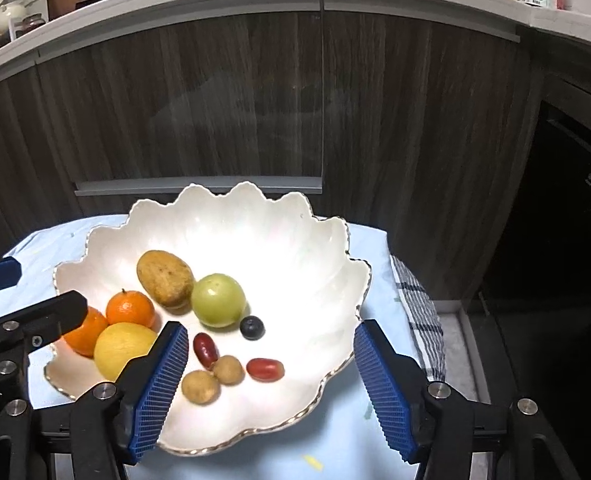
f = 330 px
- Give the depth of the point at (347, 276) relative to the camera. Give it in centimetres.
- ~26.2 centimetres
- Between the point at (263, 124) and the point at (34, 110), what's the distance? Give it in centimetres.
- ~53.3 centimetres
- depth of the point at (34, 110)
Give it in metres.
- ~0.511 metres
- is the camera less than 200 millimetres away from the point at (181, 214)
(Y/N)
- N
